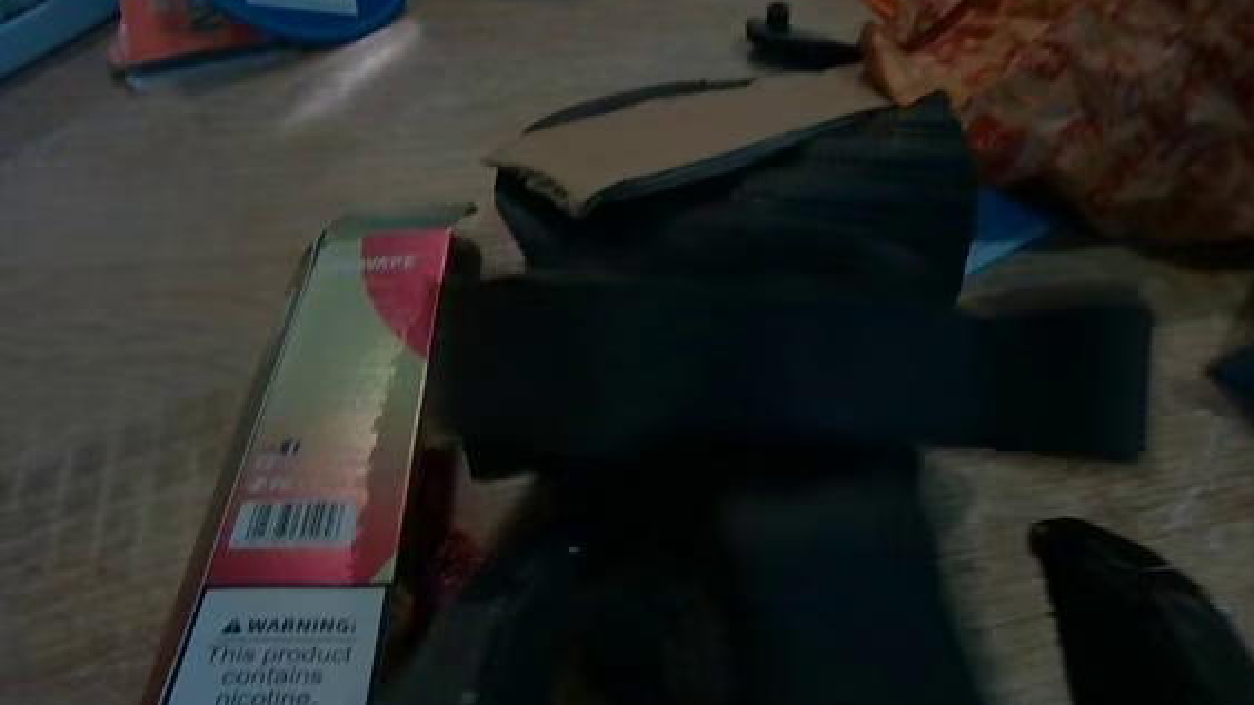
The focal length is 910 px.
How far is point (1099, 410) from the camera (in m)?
0.113
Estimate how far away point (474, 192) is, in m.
0.237
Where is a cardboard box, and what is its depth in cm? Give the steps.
Location: (303, 594)
Opposite edges: (203, 532), (420, 617)
Size in the image = sqrt((420 - 203)**2 + (617 - 532)**2) = 233 px
True size ~ 3.7 cm
Distance = focal length * true size / size in the image = 910 * 3.7 / 233 = 14.5 cm
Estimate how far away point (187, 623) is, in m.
0.132
